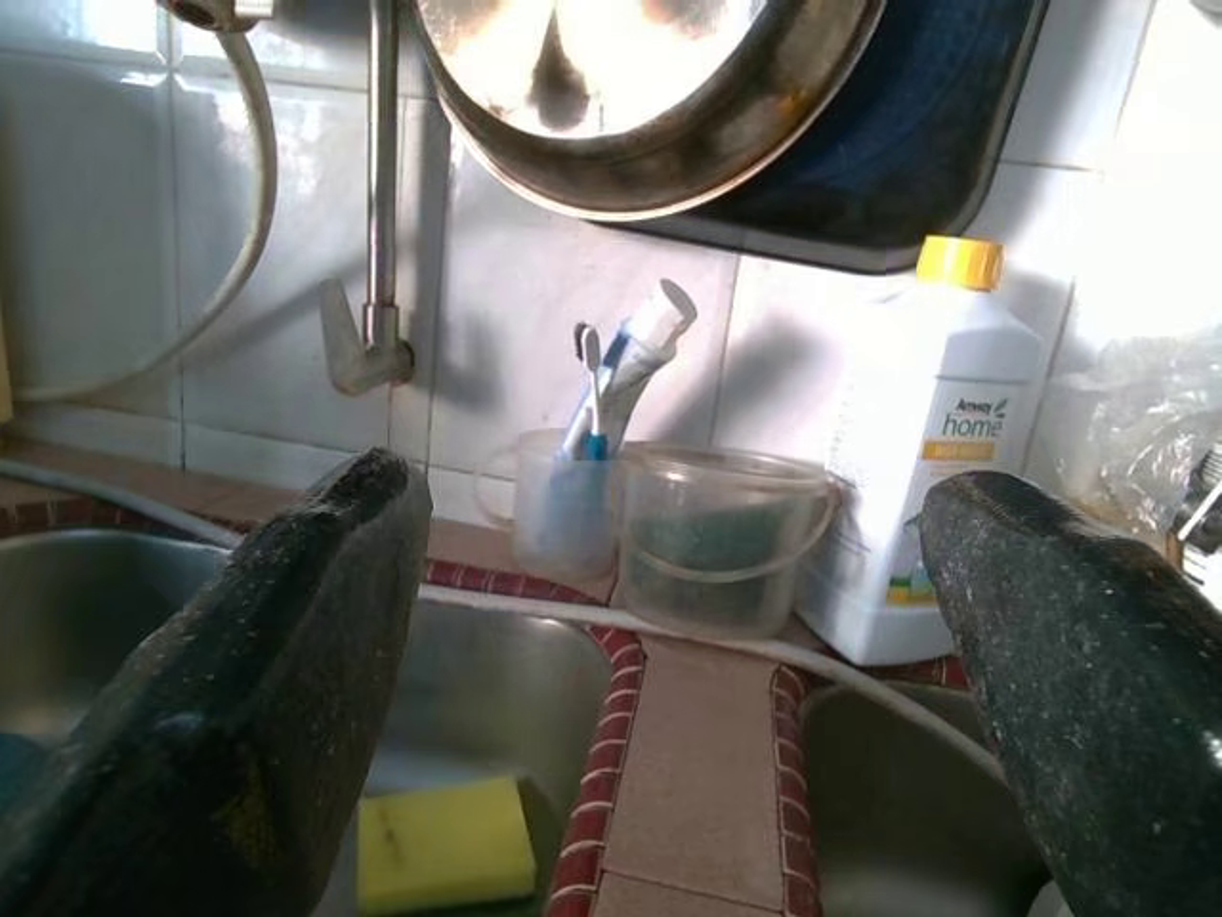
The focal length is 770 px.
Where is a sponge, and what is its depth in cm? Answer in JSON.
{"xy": [434, 849], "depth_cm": 42.9}
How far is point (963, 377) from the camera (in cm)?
37.4
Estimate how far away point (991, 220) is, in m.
0.44
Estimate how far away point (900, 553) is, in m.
0.40
